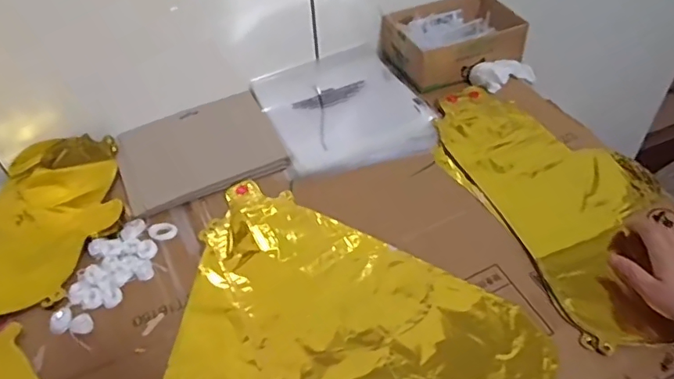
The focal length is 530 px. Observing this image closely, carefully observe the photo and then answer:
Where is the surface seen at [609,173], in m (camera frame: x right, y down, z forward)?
(0.350, -0.021, 0.674)

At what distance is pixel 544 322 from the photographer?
53.7cm

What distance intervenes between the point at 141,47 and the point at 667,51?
138.6cm

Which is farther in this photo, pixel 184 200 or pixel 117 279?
pixel 184 200

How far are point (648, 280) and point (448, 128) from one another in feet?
1.012

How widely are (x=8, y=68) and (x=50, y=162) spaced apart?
134 millimetres

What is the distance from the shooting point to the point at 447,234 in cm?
64.0

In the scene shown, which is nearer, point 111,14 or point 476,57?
point 111,14

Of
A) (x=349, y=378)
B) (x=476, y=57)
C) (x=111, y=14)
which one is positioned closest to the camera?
(x=349, y=378)

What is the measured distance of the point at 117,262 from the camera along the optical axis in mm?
595

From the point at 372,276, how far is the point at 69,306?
319 mm

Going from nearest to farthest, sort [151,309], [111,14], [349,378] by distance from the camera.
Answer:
1. [349,378]
2. [151,309]
3. [111,14]

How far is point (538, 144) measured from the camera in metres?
0.676

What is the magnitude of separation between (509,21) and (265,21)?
1.229ft

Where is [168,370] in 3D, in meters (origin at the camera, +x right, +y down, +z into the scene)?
(-0.162, 0.174, 0.517)

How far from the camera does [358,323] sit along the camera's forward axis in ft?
1.767

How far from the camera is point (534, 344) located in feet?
1.719

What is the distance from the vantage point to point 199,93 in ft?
2.501

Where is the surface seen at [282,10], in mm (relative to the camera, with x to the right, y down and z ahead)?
(-77, -256, 747)

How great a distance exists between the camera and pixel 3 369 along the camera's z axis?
520mm

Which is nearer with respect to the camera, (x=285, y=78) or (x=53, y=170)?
(x=53, y=170)

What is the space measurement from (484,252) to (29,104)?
0.585 meters

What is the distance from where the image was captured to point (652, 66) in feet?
4.826
